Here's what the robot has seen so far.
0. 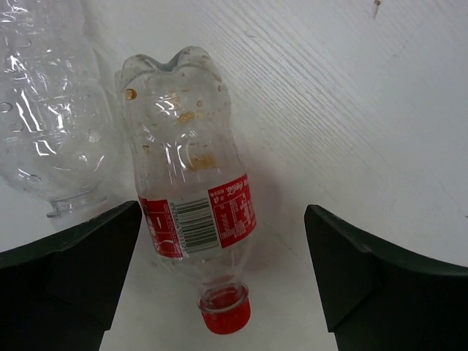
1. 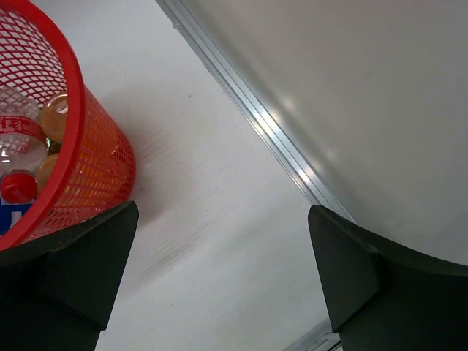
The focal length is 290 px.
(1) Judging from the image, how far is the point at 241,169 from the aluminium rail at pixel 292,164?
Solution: ~7.8 cm
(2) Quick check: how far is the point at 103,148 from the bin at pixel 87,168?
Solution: ~3.3 cm
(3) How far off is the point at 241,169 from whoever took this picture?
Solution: ~43.1 cm
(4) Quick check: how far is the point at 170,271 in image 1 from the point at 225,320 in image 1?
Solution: ~10.2 cm
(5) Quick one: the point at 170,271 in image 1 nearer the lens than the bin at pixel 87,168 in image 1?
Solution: No
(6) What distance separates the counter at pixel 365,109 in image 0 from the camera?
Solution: ~18.3 cm
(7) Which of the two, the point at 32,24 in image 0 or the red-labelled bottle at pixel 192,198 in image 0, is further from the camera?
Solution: The point at 32,24 in image 0
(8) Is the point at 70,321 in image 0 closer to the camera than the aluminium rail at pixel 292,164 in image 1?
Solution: Yes
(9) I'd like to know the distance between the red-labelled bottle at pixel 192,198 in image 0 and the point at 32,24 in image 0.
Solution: ~16.0 cm
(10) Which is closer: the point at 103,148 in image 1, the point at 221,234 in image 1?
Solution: The point at 103,148 in image 1
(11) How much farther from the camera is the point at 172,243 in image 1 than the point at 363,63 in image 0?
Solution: 23.8 cm
